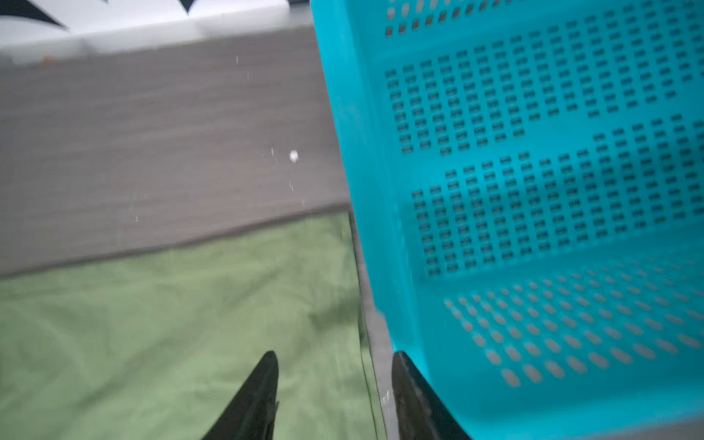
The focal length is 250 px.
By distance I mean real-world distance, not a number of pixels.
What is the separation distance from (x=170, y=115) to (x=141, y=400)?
9.74 inches

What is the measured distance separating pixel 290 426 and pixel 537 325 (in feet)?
0.678

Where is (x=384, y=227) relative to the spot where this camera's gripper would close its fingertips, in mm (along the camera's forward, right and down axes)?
(25, 22, -47)

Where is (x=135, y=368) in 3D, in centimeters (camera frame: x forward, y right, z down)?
(22.4, -18.7, 12.7)

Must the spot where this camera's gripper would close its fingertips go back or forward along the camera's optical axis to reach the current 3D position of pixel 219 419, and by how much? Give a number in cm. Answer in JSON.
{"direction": "back", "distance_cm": 3.1}

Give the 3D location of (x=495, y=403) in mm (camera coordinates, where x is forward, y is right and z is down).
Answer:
(110, 70, 77)

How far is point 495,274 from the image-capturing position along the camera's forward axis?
0.198m

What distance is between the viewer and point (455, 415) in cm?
10.8

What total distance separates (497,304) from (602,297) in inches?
2.30

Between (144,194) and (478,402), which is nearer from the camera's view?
(478,402)

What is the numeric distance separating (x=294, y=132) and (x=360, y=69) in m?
0.116

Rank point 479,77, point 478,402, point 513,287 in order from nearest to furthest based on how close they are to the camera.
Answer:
1. point 478,402
2. point 513,287
3. point 479,77

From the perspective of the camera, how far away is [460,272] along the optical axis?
20.7 cm

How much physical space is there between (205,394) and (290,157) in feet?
0.697

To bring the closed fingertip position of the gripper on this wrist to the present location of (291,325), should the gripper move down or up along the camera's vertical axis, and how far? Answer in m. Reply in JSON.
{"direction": "down", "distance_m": 0.036}

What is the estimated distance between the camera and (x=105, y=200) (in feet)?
0.757

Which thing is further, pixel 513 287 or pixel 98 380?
pixel 98 380

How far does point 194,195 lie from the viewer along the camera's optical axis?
0.738 feet

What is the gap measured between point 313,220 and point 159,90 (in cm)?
18.6

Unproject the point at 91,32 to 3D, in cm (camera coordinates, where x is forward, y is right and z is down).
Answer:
(24.0, -24.3, -17.3)

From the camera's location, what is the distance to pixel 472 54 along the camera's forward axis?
0.207m

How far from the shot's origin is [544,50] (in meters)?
0.204

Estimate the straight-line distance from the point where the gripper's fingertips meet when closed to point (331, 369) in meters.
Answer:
0.138

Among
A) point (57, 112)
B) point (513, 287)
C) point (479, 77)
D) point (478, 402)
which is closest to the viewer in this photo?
point (478, 402)

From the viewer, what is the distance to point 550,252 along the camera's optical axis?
0.663 ft

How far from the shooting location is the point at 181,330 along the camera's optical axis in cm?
22.2

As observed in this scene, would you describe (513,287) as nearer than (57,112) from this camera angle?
Yes
